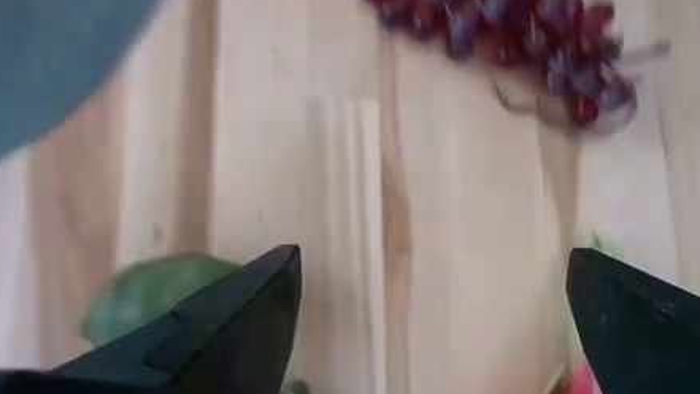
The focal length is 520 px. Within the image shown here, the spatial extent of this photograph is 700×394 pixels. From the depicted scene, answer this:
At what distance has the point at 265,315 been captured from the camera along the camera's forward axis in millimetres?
86

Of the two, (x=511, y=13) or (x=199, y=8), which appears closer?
(x=511, y=13)

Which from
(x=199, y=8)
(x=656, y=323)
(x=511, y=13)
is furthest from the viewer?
(x=199, y=8)

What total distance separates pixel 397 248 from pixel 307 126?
0.267 feet

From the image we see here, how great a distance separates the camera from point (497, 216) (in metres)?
0.28

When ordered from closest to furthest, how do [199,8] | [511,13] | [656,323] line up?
[656,323] → [511,13] → [199,8]

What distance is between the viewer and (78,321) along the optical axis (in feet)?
0.84

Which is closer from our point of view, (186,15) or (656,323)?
(656,323)

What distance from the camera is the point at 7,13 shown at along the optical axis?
271mm

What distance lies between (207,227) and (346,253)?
0.07m

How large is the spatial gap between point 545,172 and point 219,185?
18.0 cm

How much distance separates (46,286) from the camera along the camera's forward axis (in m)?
0.26

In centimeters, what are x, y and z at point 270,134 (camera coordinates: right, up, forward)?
(-4.1, 3.3, 27.6)

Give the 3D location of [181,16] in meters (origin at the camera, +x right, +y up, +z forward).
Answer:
(-0.089, 0.097, 0.281)

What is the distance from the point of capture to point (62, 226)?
10.27 inches

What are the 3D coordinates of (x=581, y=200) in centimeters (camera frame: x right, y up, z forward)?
(13.5, -0.2, 28.7)

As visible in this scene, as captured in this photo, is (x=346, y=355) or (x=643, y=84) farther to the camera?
(x=643, y=84)

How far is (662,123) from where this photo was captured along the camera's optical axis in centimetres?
29.8

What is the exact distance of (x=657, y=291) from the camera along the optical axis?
0.08m

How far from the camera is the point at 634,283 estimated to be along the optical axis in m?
0.08

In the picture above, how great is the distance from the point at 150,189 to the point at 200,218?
2.9cm

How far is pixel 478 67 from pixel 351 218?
0.12m

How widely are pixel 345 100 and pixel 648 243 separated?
0.20 meters
